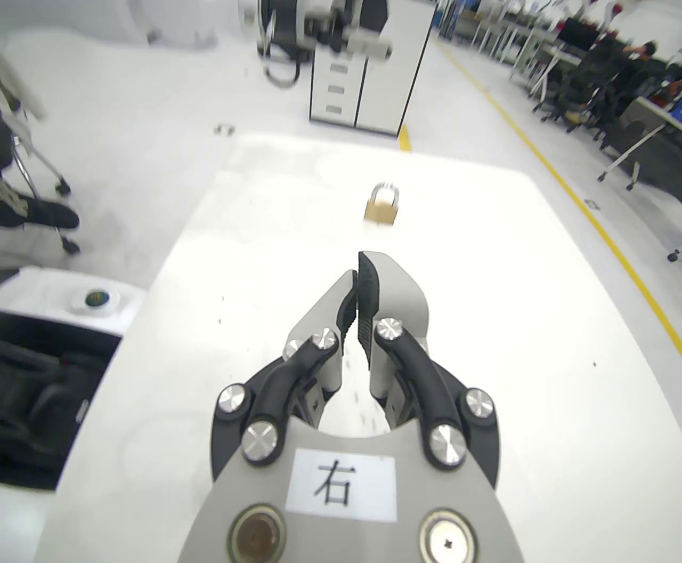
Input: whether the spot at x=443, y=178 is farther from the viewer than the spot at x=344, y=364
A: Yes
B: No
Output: A
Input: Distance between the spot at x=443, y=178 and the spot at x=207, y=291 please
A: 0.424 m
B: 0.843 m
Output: A
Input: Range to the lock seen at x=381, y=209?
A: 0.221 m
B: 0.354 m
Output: B
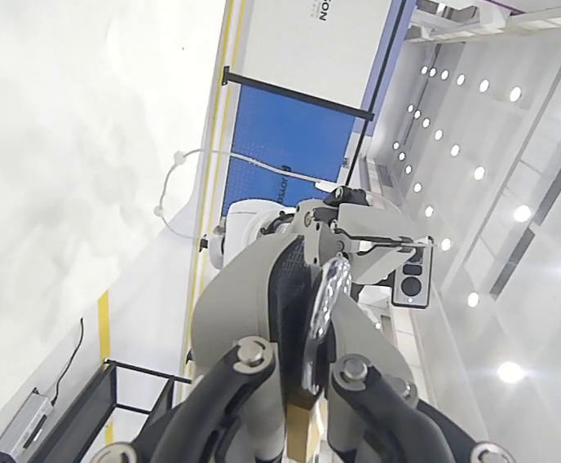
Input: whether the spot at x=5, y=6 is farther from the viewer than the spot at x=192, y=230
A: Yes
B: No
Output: B
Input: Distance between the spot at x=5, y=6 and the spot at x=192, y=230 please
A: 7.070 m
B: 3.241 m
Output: B
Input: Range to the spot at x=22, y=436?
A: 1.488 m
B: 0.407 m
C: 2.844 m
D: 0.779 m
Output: A
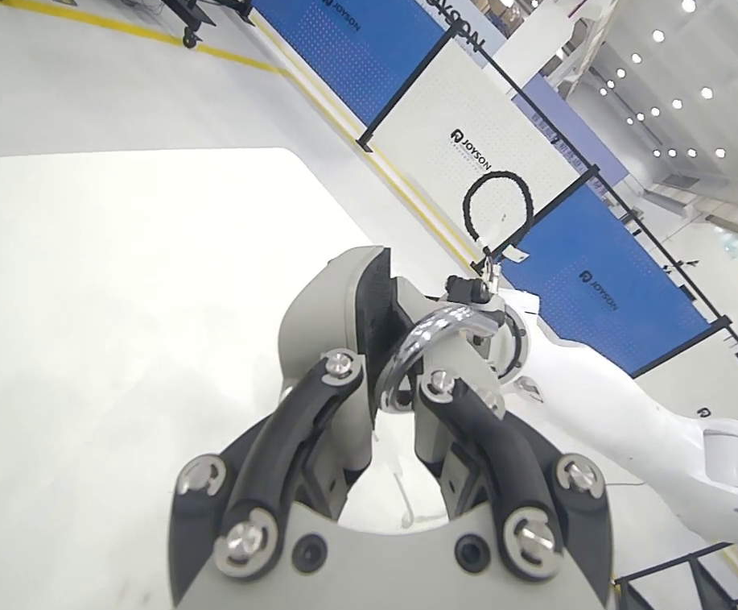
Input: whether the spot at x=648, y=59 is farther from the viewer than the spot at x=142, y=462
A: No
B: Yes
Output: B
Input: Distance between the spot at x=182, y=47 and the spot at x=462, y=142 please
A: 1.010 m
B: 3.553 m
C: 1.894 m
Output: C
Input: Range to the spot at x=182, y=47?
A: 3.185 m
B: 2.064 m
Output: B
